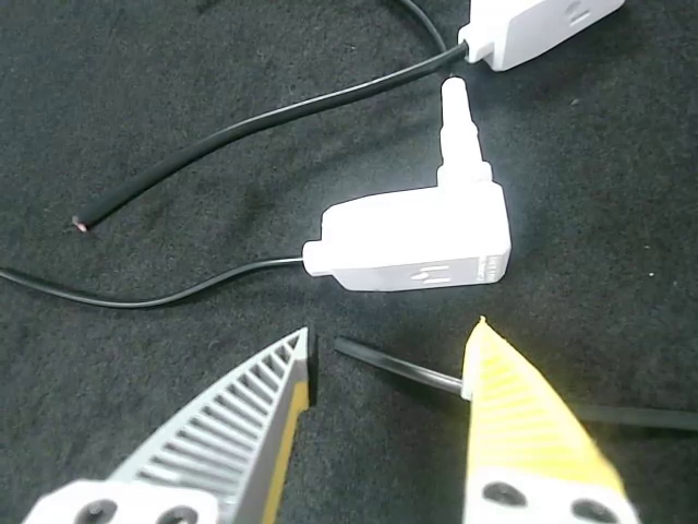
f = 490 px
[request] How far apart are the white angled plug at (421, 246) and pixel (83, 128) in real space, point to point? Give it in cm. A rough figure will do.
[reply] 16
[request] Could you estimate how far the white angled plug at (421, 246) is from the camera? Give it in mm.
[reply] 134
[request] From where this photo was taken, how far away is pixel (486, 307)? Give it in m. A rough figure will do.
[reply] 0.15
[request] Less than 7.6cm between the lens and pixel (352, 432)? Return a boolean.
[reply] False
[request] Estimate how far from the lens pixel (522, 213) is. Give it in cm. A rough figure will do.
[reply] 16
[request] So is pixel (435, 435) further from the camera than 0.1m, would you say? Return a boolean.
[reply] True
